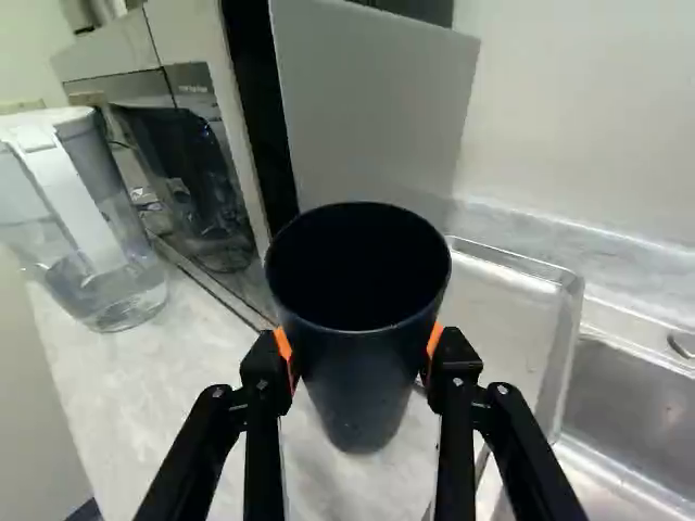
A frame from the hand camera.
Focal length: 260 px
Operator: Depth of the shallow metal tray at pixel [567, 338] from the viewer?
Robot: ~304mm
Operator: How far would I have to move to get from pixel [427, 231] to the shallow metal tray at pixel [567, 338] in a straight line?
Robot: ~302mm
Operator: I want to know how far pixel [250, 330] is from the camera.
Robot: ~332mm
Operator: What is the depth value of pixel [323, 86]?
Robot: ~161mm
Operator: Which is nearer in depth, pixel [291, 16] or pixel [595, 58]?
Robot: Pixel [291, 16]
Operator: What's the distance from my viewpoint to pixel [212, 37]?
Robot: ~131mm
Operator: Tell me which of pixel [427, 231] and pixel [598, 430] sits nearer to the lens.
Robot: Pixel [427, 231]
